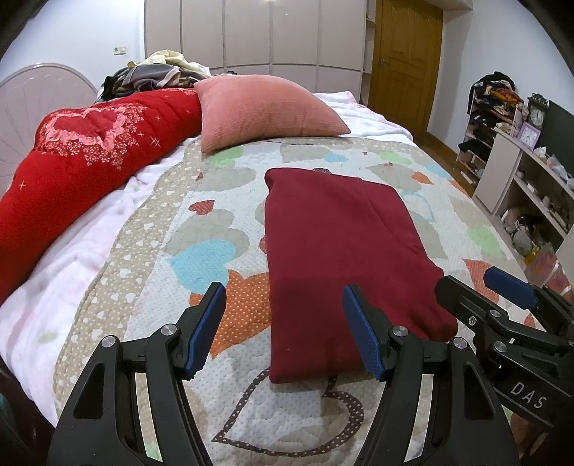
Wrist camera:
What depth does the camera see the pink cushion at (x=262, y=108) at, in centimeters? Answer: 47.3 cm or so.
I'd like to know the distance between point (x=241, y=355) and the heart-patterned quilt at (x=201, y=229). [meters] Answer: 0.193 m or so.
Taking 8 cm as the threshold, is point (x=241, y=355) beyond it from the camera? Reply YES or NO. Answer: YES.
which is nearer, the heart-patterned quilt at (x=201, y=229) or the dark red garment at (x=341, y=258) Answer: Pretty sure it's the dark red garment.
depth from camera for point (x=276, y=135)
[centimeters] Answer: Close to 53.6 cm.
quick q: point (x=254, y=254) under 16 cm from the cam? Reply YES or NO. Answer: NO.
